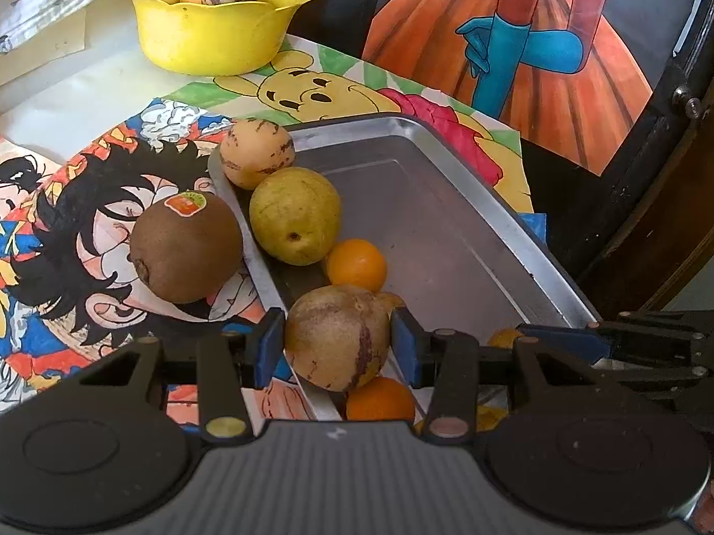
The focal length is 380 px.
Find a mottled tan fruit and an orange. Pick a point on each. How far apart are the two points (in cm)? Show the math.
Mottled tan fruit: at (256, 148), depth: about 23.8 cm
Orange: at (355, 261), depth: about 20.4 cm
Difference in the image plane: about 9.3 cm
Depth difference = 23.8 - 20.4 = 3.4 cm
Distance = sqrt(difference in the image plane^2 + depth difference^2) = sqrt(9.3^2 + 3.4^2) = 9.9 cm
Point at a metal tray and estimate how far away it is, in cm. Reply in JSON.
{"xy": [469, 268], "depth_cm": 25.2}
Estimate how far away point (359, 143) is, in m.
0.33
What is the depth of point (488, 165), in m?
0.39
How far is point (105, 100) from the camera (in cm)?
31.3
